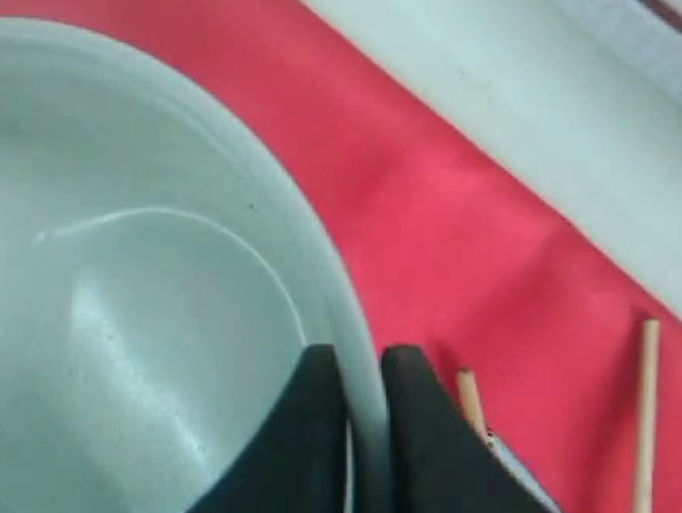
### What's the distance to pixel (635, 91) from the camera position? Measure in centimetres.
The depth is 31.6 centimetres.

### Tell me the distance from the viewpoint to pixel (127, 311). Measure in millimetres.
Roughly 159 millimetres from the viewpoint.

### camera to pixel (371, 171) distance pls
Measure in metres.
I'd estimate 0.315 metres.

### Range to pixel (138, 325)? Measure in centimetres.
Roughly 15.8 centimetres from the viewpoint.

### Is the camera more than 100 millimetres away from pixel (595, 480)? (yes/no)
yes

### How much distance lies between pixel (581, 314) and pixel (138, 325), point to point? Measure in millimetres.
Roughly 200 millimetres.

